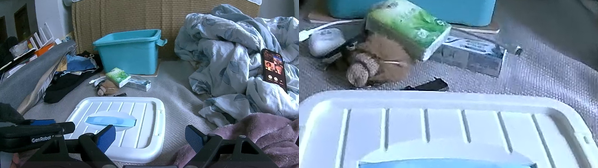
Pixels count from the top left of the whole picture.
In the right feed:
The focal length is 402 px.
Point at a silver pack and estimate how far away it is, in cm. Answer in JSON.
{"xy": [472, 54], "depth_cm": 42.6}
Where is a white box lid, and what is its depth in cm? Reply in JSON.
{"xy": [446, 137], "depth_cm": 32.2}
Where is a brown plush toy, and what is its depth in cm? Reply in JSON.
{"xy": [376, 62], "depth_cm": 38.6}
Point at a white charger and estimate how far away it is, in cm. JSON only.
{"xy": [325, 41], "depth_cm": 43.5}
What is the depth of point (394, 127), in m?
0.329
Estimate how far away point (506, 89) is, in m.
0.416
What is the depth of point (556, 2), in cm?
57.5
